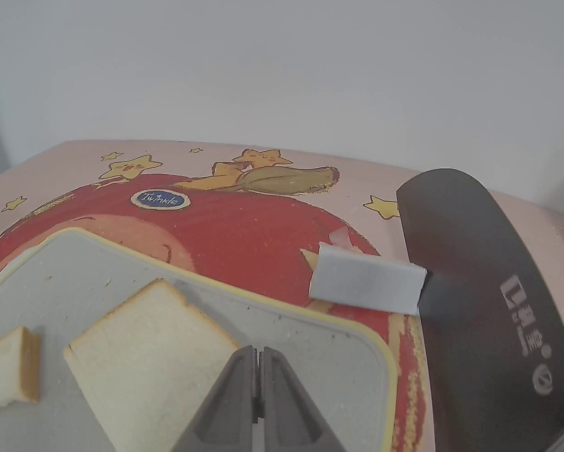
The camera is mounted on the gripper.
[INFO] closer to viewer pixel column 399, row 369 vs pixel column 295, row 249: Pixel column 399, row 369.
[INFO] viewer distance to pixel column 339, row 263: 12.0 centimeters.
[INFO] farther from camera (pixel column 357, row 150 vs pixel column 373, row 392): Pixel column 357, row 150.
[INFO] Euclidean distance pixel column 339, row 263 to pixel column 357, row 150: 24.9 centimeters.
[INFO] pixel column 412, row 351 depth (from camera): 10.4 centimeters.
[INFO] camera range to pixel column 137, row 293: 10.7 centimeters.
